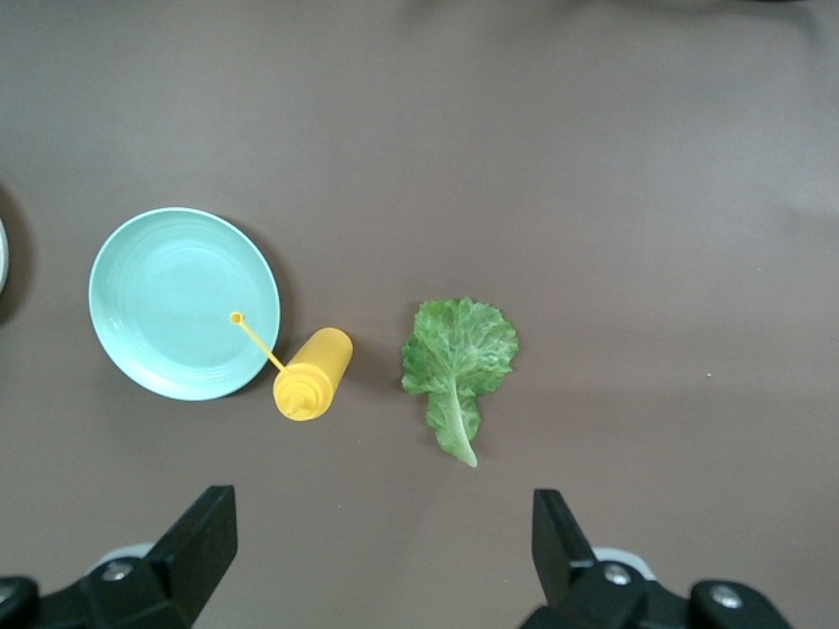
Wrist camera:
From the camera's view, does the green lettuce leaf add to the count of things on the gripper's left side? No
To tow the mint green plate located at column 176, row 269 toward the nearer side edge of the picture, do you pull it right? No
